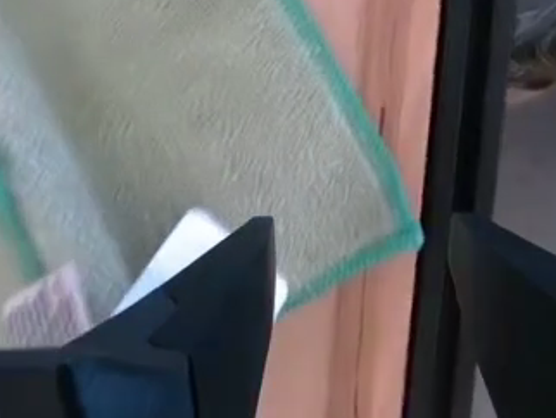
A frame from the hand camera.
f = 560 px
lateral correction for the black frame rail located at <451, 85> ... Right by 31 mm
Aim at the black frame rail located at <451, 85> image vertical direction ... Up
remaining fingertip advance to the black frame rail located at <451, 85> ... 63 mm
